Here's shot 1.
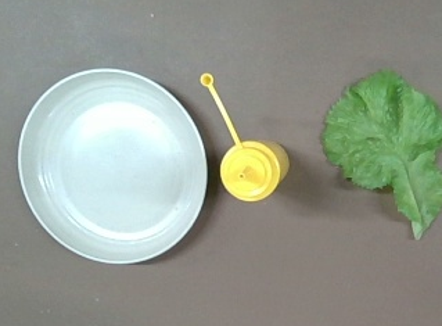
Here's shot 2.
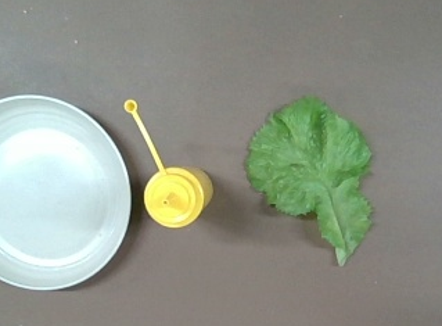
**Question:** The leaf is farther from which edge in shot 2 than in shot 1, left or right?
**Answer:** right

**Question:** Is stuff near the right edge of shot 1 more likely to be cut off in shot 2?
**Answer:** no

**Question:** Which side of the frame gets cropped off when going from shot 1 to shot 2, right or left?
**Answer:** left

